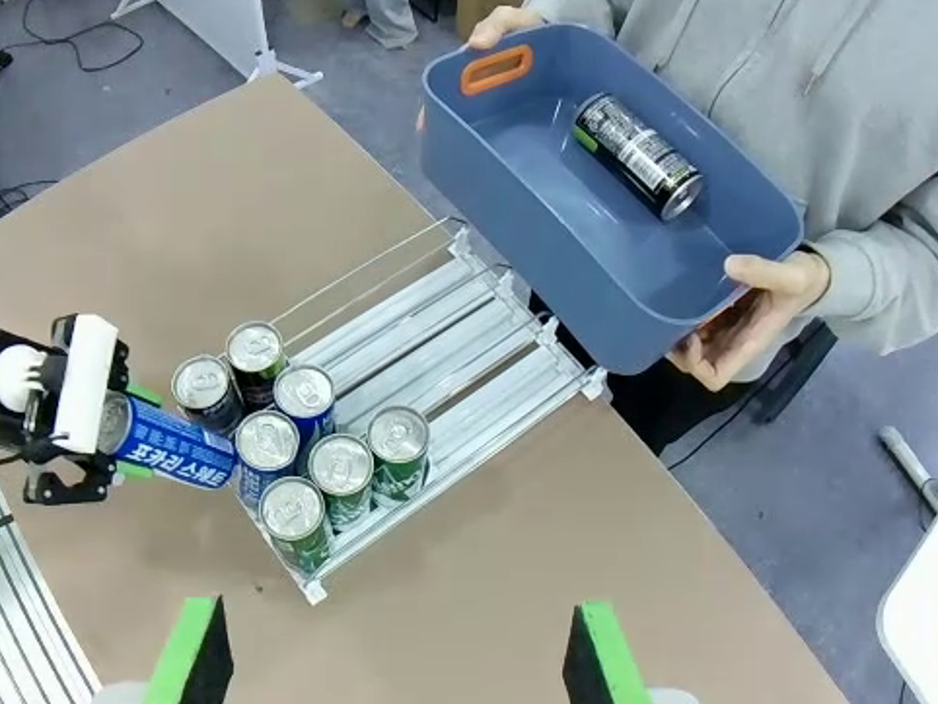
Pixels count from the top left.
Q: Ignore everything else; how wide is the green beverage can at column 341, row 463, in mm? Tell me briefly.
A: Around 45 mm across.
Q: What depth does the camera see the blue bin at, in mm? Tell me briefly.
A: Depth: 480 mm.
